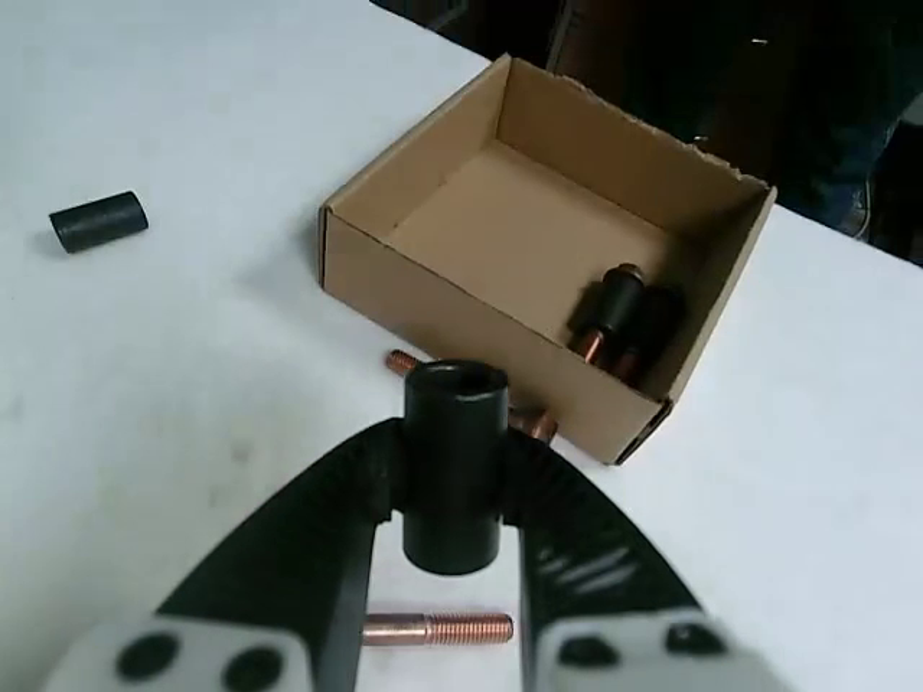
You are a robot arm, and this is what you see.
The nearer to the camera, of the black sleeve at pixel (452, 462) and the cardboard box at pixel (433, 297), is the black sleeve.
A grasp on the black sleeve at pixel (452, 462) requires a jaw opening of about 0.017 metres.
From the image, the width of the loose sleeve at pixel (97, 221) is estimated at 0.017 metres.
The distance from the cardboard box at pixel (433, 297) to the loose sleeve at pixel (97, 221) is 0.147 metres.
